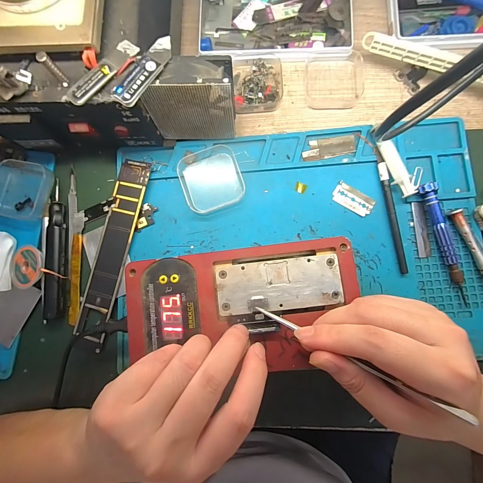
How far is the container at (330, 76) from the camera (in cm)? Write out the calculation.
Opposite edges: (304, 80), (364, 80)
Real size across the view ≈ 6.8 cm
Size in the image = 364 - 304 = 60 px
Focal length ≈ 260 px
Distance from the camera = focal length · real size / size in the image = 260 · 6.8 / 60 = 29.5 cm
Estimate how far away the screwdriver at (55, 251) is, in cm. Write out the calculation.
Opposite edges: (57, 179), (50, 320)
Real size across the view ≈ 15.1 cm
Size in the image = √((57 - 50)² + (320 - 179)²) = 141 px
Distance from the camera = focal length · real size / size in the image = 260 · 15.1 / 141 = 27.8 cm
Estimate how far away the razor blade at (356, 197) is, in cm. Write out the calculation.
Opposite edges: (334, 189), (372, 210)
Real size across the view ≈ 4.6 cm
Size in the image = √((372 - 334)² + (210 - 189)²) = 43 px
Distance from the camera = focal length · real size / size in the image = 260 · 4.6 / 43 = 27.8 cm
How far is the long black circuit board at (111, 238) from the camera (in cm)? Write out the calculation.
Opposite edges: (138, 162), (91, 327)
Real size across the view ≈ 18.6 cm
Size in the image = √((138 - 91)² + (327 - 162)²) = 172 px
Distance from the camera = focal length · real size / size in the image = 260 · 18.6 / 172 = 28.1 cm
